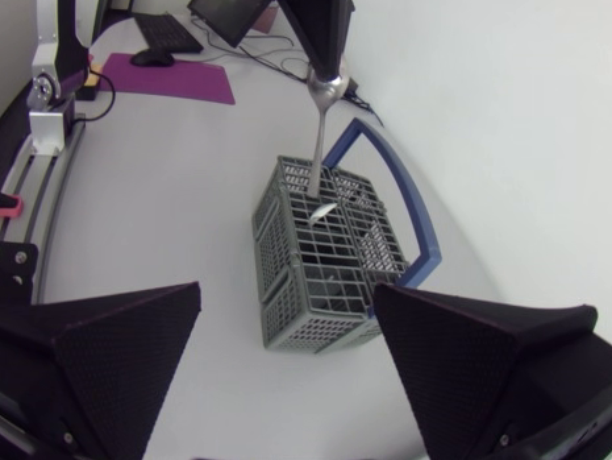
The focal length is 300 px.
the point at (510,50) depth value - 56.6 cm
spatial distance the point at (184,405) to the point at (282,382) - 11.3 cm
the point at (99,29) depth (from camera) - 177.1 cm
